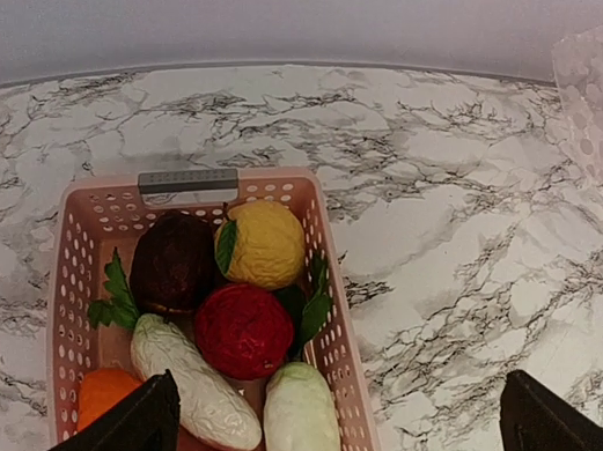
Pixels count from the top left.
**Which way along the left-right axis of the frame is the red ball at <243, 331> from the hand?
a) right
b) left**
b)

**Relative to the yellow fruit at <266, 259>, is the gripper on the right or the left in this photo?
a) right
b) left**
a)

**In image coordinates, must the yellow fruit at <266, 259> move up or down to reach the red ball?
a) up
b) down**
b)

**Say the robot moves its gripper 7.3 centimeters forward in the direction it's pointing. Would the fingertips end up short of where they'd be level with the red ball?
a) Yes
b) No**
a)

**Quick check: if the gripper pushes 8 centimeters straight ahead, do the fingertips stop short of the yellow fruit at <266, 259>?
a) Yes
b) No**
a)

